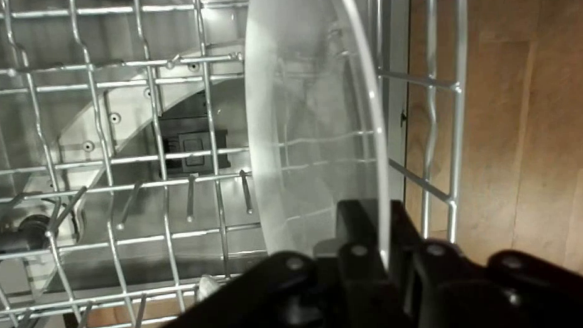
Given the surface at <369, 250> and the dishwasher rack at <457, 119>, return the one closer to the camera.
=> The surface at <369, 250>.
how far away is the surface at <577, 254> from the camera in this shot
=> About 117.7 centimetres.
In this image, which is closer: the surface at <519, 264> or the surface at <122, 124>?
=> The surface at <519, 264>.
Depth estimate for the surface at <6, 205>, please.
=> About 34.6 centimetres.
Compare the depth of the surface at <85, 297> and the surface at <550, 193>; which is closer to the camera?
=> The surface at <85, 297>.
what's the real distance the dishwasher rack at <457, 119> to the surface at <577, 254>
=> About 118.0 centimetres.
